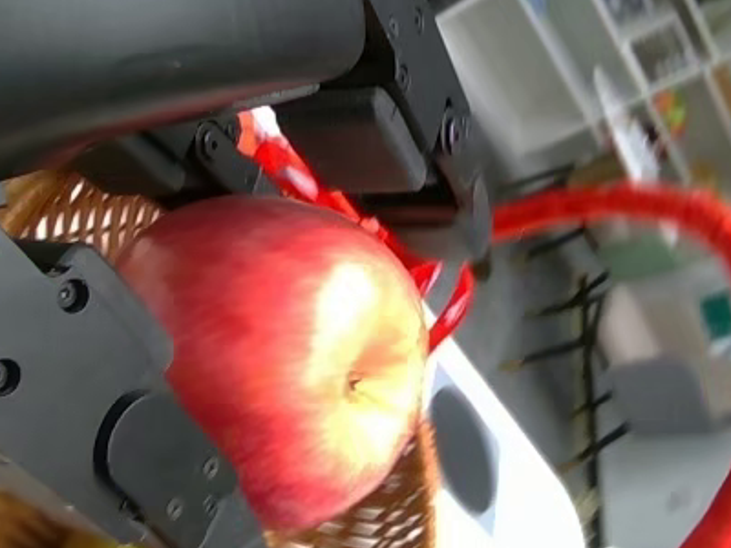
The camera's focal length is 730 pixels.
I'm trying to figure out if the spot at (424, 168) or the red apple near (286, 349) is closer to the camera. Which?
the red apple near (286, 349)
